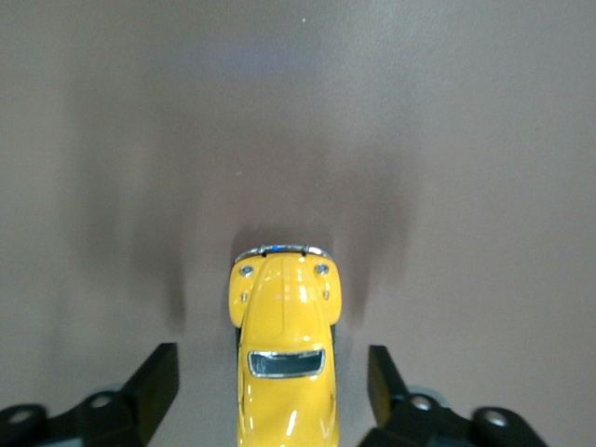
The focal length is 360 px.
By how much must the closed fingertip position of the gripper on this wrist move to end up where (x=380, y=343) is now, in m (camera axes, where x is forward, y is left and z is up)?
(0.005, -0.048, 0.004)

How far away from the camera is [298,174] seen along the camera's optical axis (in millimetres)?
153

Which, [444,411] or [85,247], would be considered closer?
[444,411]

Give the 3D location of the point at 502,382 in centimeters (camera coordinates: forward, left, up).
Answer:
(17.7, -10.0, -7.8)

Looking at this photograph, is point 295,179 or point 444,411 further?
point 295,179

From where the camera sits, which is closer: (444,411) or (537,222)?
(444,411)

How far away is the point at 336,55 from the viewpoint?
146mm

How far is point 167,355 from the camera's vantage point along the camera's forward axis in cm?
14.0

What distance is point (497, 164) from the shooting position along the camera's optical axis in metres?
0.159

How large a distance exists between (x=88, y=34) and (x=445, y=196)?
160 millimetres

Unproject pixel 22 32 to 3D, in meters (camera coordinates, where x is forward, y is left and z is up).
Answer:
(0.136, 0.105, 0.073)

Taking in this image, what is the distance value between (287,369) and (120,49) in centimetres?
13.7

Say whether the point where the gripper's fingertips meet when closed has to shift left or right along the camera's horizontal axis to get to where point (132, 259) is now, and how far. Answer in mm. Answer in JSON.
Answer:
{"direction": "left", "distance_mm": 61}

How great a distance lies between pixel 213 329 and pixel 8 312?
8.6cm

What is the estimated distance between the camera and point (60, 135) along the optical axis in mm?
143

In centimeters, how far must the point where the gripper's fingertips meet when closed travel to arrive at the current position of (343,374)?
3.3

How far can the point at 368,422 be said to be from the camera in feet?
0.574

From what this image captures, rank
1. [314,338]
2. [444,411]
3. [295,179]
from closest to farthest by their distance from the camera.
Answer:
[444,411], [314,338], [295,179]

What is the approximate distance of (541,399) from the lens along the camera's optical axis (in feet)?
0.592

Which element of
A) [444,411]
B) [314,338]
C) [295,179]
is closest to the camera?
[444,411]

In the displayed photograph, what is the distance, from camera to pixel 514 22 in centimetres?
14.9

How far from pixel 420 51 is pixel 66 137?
0.486 ft

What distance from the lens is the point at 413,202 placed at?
15.9 cm

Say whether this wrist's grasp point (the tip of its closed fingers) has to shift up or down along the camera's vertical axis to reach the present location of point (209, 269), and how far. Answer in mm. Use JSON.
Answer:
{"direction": "up", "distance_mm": 40}

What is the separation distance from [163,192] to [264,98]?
57 millimetres

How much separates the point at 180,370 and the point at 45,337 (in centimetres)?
5.9

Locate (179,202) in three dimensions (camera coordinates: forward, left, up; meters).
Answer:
(0.151, 0.051, 0.009)
